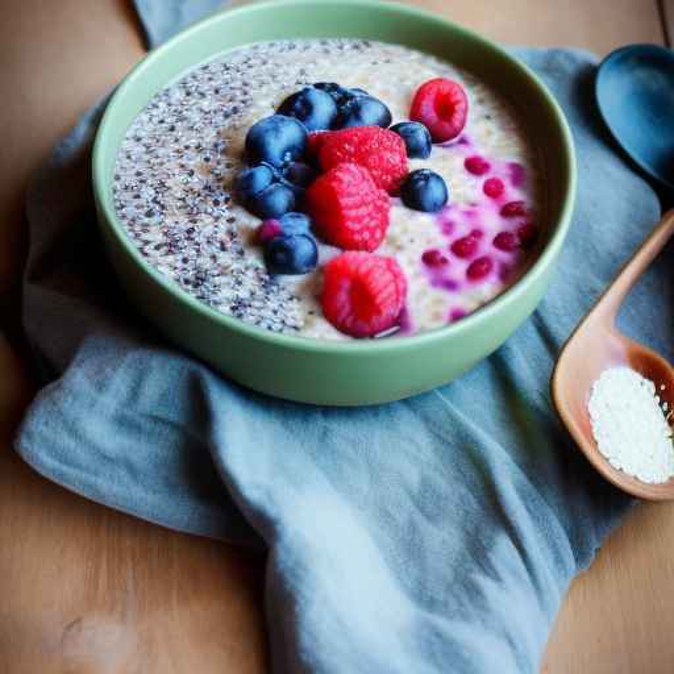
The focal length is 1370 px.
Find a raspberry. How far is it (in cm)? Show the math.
Pixel: (349, 208)
Edges: (324, 174), (375, 246)
Apparent size = √((375 - 324)² + (246 - 174)²) = 88 px
True size ≈ 2.3 cm
Distance from the camera = focal length × true size / apparent size = 1370 × 2.3 / 88 = 35.8 cm
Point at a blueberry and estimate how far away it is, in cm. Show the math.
Pixel: (275, 140)
Edges: (246, 146), (306, 133)
Apparent size = √((306 - 246)² + (146 - 133)²) = 61 px
True size ≈ 1.6 cm
Distance from the camera = focal length × true size / apparent size = 1370 × 1.6 / 61 = 35.9 cm
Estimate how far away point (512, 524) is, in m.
0.348
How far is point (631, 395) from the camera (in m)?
0.377
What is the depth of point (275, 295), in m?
0.350
